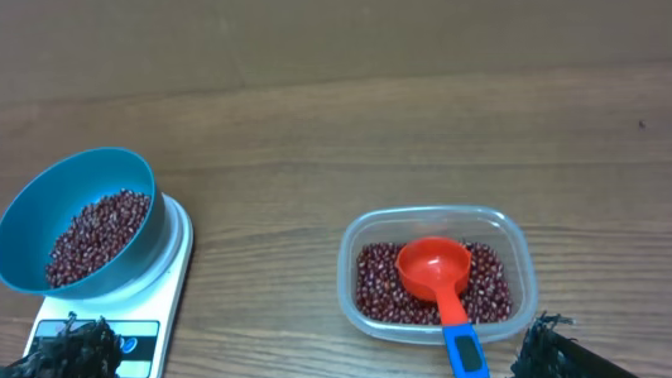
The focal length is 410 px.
farther from lens, the scoop @ <435, 271> or the point at <205, 204>: The point at <205, 204>.
nearest to cam (the point at <186, 219>|the point at <570, 295>): The point at <570, 295>.
the point at <217, 84> range from camera: 0.64 m.
3D distance between the scoop @ <435, 271> and the point at <468, 276>: 0.04 m.
